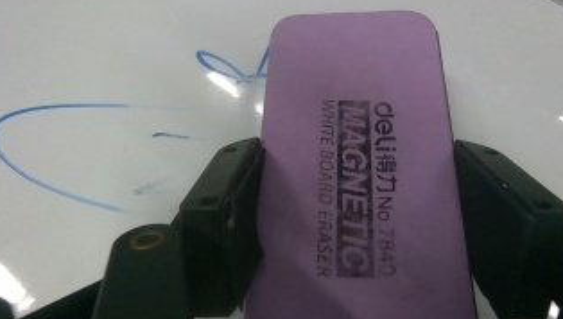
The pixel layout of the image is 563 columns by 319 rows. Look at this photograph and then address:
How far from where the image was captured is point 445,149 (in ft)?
0.272

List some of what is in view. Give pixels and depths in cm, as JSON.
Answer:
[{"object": "purple eraser", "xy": [354, 196], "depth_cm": 8.2}]

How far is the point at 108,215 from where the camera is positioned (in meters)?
0.127

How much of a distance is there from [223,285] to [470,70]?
0.121 metres

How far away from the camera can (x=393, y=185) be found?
0.082 meters

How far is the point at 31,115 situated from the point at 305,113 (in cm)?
10.7

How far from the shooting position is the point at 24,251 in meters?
0.125

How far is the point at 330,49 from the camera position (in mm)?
97

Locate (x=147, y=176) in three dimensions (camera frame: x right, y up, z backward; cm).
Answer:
(-4.3, -0.5, -13.2)

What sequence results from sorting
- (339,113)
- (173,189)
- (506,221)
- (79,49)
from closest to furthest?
(506,221), (339,113), (173,189), (79,49)

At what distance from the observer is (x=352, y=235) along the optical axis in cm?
8.0

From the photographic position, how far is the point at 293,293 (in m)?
0.078

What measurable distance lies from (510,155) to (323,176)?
8.1 centimetres

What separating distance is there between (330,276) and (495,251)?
0.032 metres

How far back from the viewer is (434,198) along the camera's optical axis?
3.13 inches

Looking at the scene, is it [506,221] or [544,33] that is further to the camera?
[544,33]

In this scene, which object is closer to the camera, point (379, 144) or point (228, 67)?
point (379, 144)

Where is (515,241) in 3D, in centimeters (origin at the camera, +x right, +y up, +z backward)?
(4.0, -1.4, -6.4)
